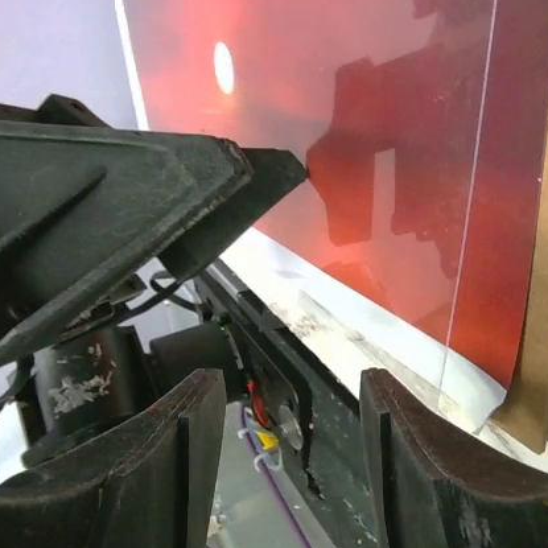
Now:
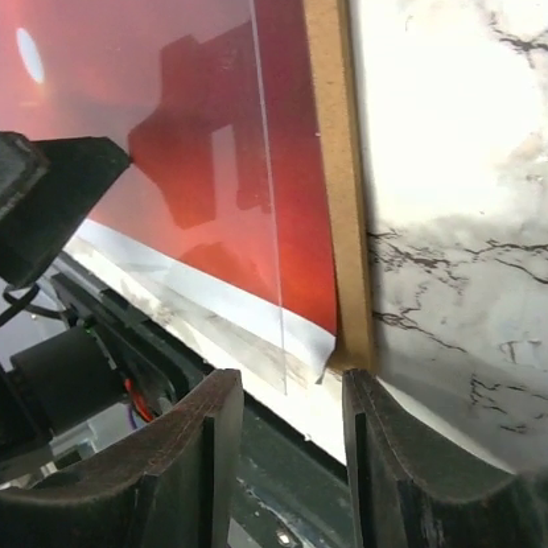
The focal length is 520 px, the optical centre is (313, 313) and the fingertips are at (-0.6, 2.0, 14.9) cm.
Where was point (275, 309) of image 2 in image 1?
[439, 347]
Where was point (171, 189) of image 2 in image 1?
[334, 206]
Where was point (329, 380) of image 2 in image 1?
[488, 432]
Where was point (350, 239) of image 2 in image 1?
out of view
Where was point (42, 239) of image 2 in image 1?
[211, 239]
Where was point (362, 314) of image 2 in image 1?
out of view
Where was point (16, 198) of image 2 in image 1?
[218, 202]
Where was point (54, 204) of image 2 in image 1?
[229, 208]
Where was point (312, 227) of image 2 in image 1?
[506, 274]
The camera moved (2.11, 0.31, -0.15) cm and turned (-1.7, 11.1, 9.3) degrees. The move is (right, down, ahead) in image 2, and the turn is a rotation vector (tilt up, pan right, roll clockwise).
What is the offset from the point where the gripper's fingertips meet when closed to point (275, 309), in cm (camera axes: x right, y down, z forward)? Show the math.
In image 1: (439, 347)
Lens distortion: small
With the camera's turn undone = (439, 347) rotated by (1.7, -11.1, -9.3) degrees = (339, 319)
Shift in x = 339 - 275 = 64 px
Pixels from centre = 339 - 313 = 26 px
Depth = (focal length * move right - pixels from centre * move ahead) / shift = (520 * 2.11 - 26 * (-0.15)) / 64 = (1097.2 - (-3.9)) / 64 = 1101.1 / 64 = 17.2 cm
Right of the camera = (x - centre x) * depth / focal length = (275 - 313) * 17.2 / 520 = -1.3 cm
Down from the camera = (y - centre y) * depth / focal length = (309 - 313) * 17.2 / 520 = -0.1 cm
From the fingertips = (right, down, depth) - fingertips = (-1.3, -0.1, 17.2) - (-0.6, 2.0, 14.9) = (-0.7, -2.1, 2.3) cm
Between the fingers? no
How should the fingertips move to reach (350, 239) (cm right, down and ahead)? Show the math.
In image 1: out of view, so can't triangulate
Depth: about 13.4 cm
Right of the camera = (x - centre x) * depth / focal length = (350 - 313) * 13.4 / 520 = 1.0 cm
Down from the camera = (y - centre y) * depth / focal length = (239 - 313) * 13.4 / 520 = -1.9 cm
From the fingertips = (right, down, depth) - fingertips = (1.0, -1.9, 13.4) - (-0.6, 2.0, 14.9) = (1.6, -3.9, -1.5) cm
Between the fingers? no
